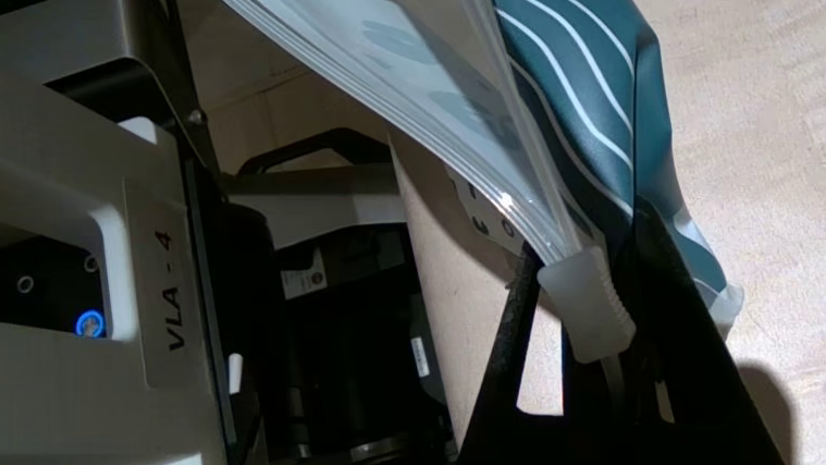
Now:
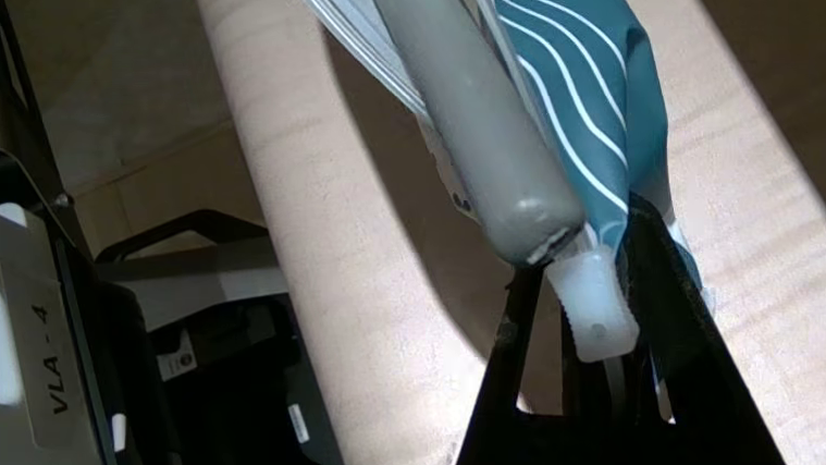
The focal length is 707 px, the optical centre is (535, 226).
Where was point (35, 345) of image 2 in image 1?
[155, 276]
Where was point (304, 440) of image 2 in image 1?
[424, 374]
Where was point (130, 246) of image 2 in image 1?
[272, 159]
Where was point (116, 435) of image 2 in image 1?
[232, 376]
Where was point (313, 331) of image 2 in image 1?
[444, 314]
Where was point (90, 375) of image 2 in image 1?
[211, 309]
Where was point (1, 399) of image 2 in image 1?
[116, 334]
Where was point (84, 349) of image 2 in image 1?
[206, 280]
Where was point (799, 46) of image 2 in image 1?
out of view
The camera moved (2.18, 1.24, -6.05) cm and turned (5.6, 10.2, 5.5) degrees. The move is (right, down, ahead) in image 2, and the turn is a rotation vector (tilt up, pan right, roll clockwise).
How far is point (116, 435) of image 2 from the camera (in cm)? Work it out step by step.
Match in image 1: (232, 376)
Lens distortion: small
Corrected for the turn = (232, 376) rotated by (-5.6, -10.2, -5.5) degrees = (79, 508)
Parallax in y = 508 - 435 = 73 px
Pixels from centre = 508 - 226 = 282 px
Depth = (focal length × move down - pixels from centre × move ahead) / parallax = (707 × 1.24 - 282 × (-6.05)) / 73 = (876.68 - (-1706.1)) / 73 = 2582.78 / 73 = 35.4 cm
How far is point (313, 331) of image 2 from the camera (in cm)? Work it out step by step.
Match in image 1: (444, 314)
Lens distortion: small
Corrected for the turn = (444, 314) rotated by (-5.6, -10.2, -5.5) degrees = (322, 405)
Parallax in y = 405 - 331 = 74 px
Pixels from centre = 405 - 226 = 179 px
Depth = (focal length × move down - pixels from centre × move ahead) / parallax = (707 × 1.24 - 179 × (-6.05)) / 74 = (876.68 - (-1082.95)) / 74 = 1959.63 / 74 = 26.5 cm
